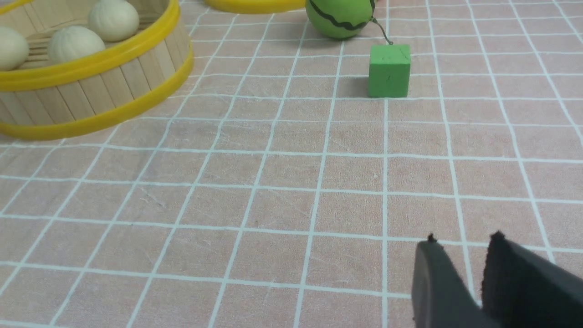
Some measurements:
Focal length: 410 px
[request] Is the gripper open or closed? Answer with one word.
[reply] Open
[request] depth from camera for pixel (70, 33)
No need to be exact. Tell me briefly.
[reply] Roughly 15 inches from the viewpoint.
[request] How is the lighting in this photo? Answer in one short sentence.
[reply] The scene is evenly lit, with no harsh shadows.
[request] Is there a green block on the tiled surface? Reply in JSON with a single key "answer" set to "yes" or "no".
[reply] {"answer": "yes"}
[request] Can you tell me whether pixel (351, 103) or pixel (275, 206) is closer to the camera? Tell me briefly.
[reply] I'd say pixel (275, 206).
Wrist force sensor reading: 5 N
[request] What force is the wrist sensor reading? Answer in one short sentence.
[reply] The wrist force sensor reads 5 N.
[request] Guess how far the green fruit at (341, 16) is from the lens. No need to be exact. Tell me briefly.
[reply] Maybe 17 inches.
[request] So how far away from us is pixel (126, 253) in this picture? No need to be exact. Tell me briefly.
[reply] I'd estimate 11 inches.
